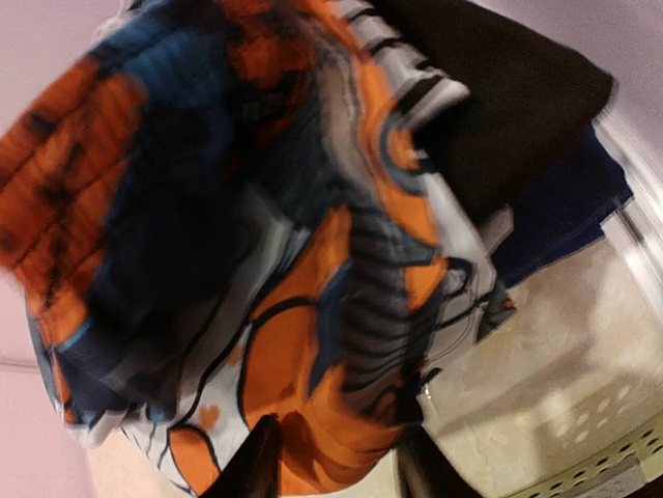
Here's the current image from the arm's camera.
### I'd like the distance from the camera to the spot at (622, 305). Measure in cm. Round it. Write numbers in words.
sixteen centimetres

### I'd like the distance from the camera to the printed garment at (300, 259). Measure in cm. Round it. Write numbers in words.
nine centimetres

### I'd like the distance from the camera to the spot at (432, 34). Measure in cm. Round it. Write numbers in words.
eight centimetres

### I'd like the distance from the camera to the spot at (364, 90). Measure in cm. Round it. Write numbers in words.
seven centimetres

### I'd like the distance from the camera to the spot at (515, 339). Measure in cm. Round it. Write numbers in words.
twenty centimetres

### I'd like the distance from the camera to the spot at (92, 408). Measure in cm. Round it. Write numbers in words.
eight centimetres

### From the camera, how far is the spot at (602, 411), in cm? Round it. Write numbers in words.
fifteen centimetres

